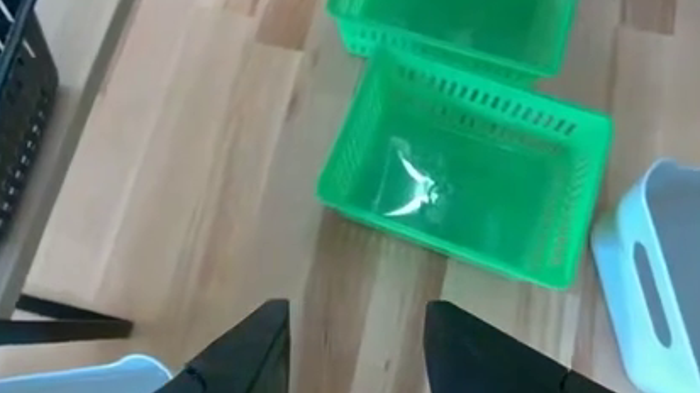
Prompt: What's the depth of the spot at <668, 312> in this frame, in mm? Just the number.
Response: 290

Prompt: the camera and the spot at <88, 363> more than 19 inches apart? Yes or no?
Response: No.

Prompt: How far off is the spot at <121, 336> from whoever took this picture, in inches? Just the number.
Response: 13.6

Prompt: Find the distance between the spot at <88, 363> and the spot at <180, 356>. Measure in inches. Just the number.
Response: 2.4

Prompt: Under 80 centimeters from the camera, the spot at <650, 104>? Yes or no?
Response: Yes.

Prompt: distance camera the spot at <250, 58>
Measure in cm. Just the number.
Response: 41.5

